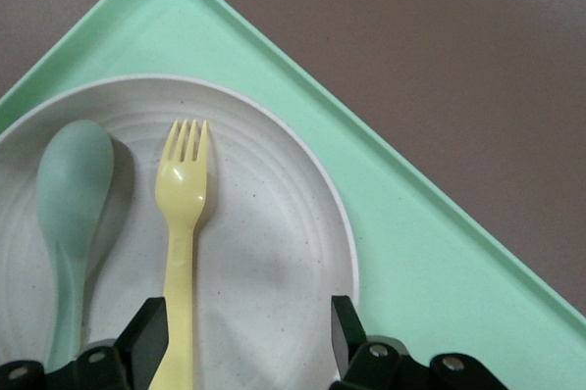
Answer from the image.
Q: Would a gripper entering from the right border of the photo reach the spoon at 74,175 sooner than one entering from the left border?
A: no
Q: In a mirrored copy of this image, which would be further right, the spoon at 74,175 or the fork at 181,175?
A: the spoon
